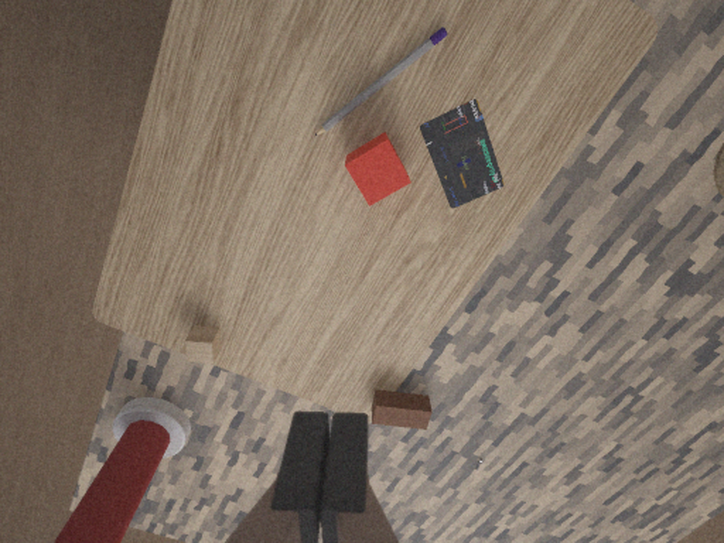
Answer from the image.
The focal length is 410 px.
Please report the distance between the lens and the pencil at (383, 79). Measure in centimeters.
The pencil at (383, 79) sits about 34.1cm away.
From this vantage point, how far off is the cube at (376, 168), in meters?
It's about 0.341m away.
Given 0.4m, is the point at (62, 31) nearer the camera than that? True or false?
False.
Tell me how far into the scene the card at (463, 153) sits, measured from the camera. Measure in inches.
Somewhere near 14.7in.
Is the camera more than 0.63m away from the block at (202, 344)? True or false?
False.
